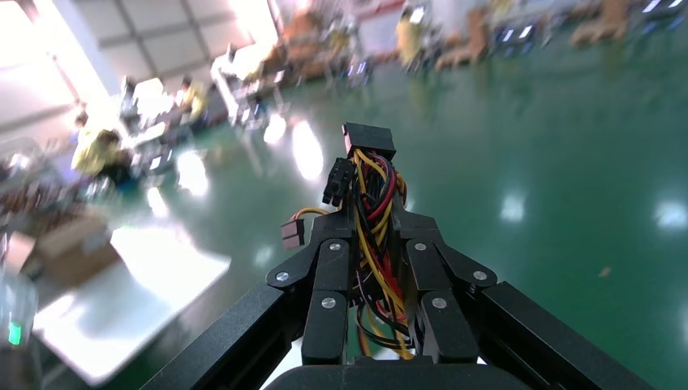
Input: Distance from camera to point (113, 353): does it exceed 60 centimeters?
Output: yep
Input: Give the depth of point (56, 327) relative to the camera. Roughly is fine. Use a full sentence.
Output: The camera sees point (56, 327) at a depth of 151 centimeters.
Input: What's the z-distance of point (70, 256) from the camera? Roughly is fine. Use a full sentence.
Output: The picture puts point (70, 256) at a depth of 174 centimeters.
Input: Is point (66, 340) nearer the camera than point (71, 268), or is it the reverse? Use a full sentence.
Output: Of point (66, 340) and point (71, 268), the camera is closer to point (66, 340).
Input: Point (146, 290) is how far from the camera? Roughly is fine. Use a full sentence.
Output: From where the picture was taken, point (146, 290) is about 154 centimeters away.
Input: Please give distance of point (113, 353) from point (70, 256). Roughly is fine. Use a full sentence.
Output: Taking depth into account, point (113, 353) and point (70, 256) are 78 centimeters apart.
